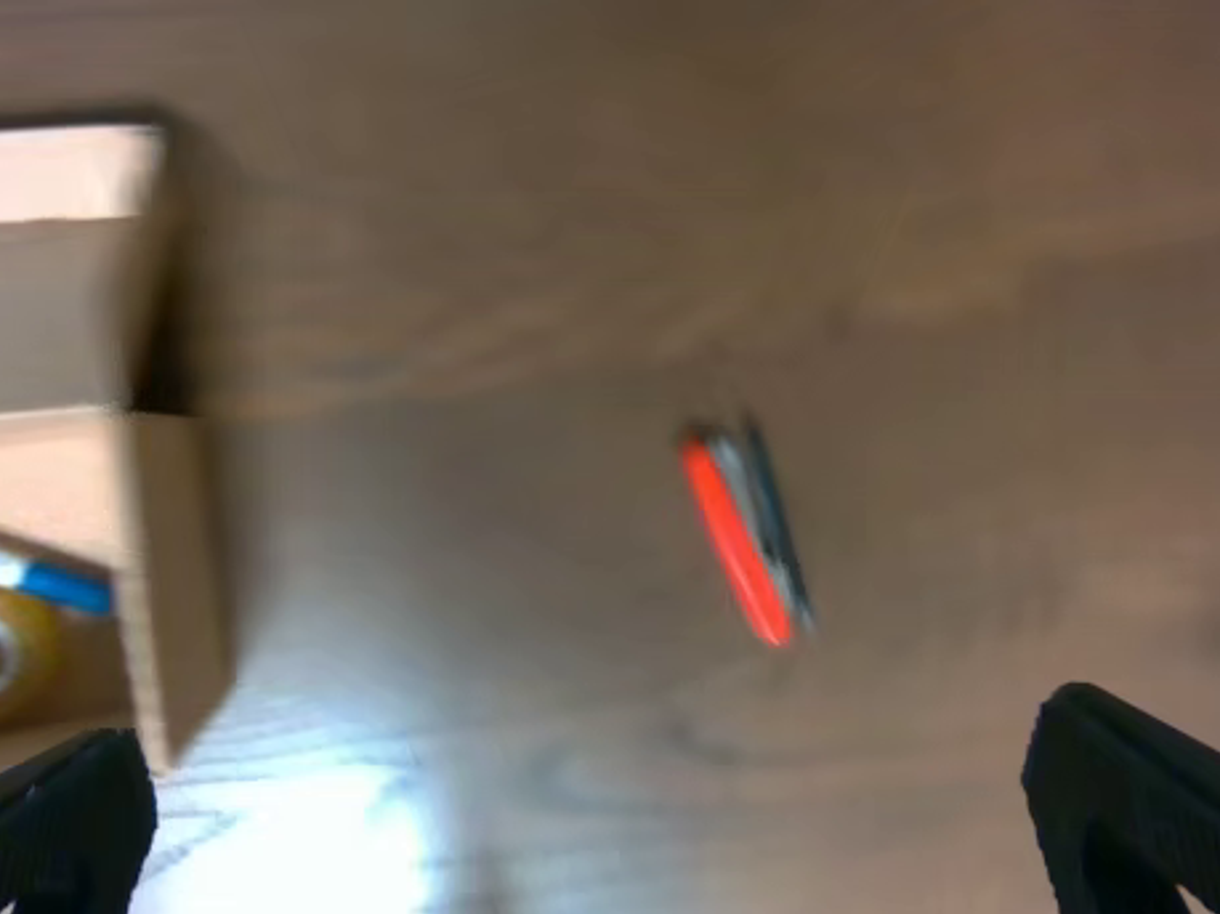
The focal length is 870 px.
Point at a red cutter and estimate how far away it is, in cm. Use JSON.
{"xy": [742, 538], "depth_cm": 41.9}
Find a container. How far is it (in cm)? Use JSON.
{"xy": [168, 572], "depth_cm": 34.1}
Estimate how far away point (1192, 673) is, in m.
0.48
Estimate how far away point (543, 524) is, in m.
0.43
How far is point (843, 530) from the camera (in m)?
0.45
